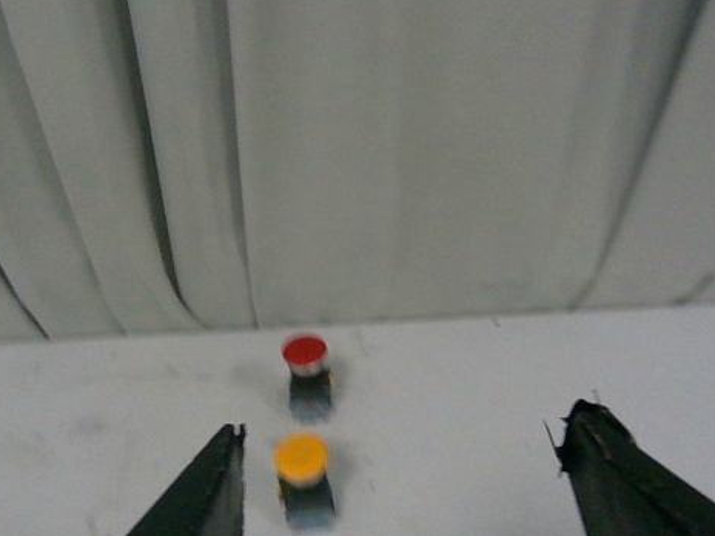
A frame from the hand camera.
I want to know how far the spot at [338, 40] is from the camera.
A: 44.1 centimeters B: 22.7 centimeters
A
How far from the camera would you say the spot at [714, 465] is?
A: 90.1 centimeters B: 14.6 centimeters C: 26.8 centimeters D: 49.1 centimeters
D
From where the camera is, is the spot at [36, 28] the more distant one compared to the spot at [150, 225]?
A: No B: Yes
A
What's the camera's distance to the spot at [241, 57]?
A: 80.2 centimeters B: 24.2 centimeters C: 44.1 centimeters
C
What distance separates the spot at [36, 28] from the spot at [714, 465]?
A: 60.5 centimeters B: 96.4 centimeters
A
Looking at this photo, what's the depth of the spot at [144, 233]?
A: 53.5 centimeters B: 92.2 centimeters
A
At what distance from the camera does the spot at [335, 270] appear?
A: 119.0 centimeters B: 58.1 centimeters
B
